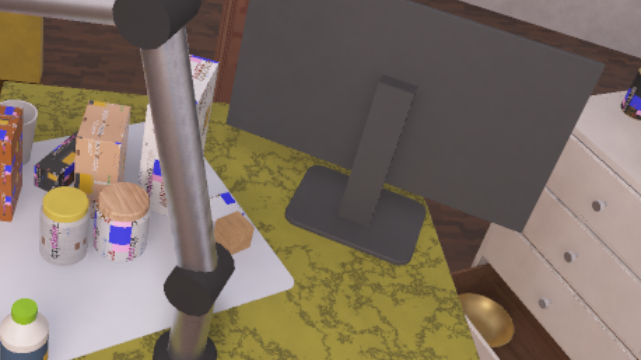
camera-to-jar located at (x=122, y=222) distance	1168mm
which farther the spot at (x=126, y=17) vs the monitor located at (x=399, y=107)	the monitor located at (x=399, y=107)
sensor-to-box located at (x=101, y=149) distance	1190mm
nearest pick (the spot at (x=6, y=329), the spot at (x=448, y=144))	the spot at (x=6, y=329)
range to the spot at (x=74, y=248)	1170mm
the spot at (x=297, y=161) depth from viewpoint	1503mm
estimated depth of the spot at (x=146, y=206)	1185mm
